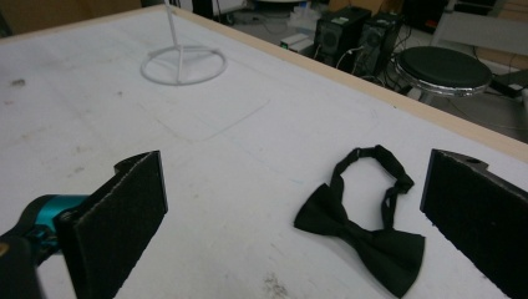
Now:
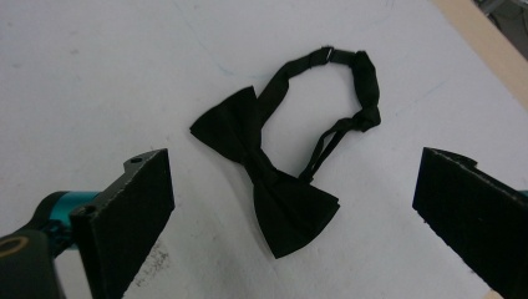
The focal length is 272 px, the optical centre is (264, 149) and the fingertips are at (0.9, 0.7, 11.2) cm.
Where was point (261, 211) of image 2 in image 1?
[372, 263]
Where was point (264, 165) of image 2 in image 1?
[358, 228]
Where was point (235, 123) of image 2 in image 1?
[323, 210]
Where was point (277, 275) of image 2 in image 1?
out of view
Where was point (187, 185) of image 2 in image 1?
[308, 263]
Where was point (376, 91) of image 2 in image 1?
[400, 165]
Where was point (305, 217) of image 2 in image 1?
[406, 255]
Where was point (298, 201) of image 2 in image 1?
[395, 245]
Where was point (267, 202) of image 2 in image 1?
[373, 254]
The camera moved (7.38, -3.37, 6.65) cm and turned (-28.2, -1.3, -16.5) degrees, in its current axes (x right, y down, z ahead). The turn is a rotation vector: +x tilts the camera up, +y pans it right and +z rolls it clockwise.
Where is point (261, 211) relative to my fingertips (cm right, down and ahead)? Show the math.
Match in image 1: (372, 263)
Lens distortion: small
Without the rotation = (372, 263) rotated by (28.2, 1.3, 16.5) degrees = (353, 149)
Shift in x = 353 − 261 = 92 px
Pixels from centre = 353 − 264 = 89 px
Depth = (focal length × move right − pixels from centre × move ahead) / shift = (272 × 7.38 − 89 × 6.65) / 92 = (2007.36 − 591.85) / 92 = 1415.51 / 92 = 15.4 cm
Right of the camera = (x − centre x) × depth / focal length = (261 − 264) × 15.4 / 272 = -0.2 cm
Down from the camera = (y − centre y) × depth / focal length = (211 − 149) × 15.4 / 272 = 3.5 cm
From the fingertips = (right, down, depth) − fingertips = (-0.2, 3.5, 15.4) − (0.9, 0.7, 11.2) = (-1.1, 2.8, 4.2) cm
Between the fingers? no
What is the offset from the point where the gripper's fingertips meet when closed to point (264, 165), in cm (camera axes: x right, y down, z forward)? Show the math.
Match in image 1: (358, 228)
Lens distortion: small
Without the rotation = (358, 228) rotated by (28.2, 1.3, 16.5) degrees = (355, 117)
Shift in x = 355 − 264 = 91 px
Pixels from centre = 355 − 264 = 91 px
Depth = (focal length × move right − pixels from centre × move ahead) / shift = (272 × 7.38 − 91 × 6.65) / 91 = (2007.36 − 605.15) / 91 = 1402.21 / 91 = 15.4 cm
Right of the camera = (x − centre x) × depth / focal length = (264 − 264) × 15.4 / 272 = 0.0 cm
Down from the camera = (y − centre y) × depth / focal length = (165 − 149) × 15.4 / 272 = 0.9 cm
From the fingertips = (right, down, depth) − fingertips = (0.0, 0.9, 15.4) − (0.9, 0.7, 11.2) = (-0.9, 0.2, 4.2) cm
Between the fingers? no
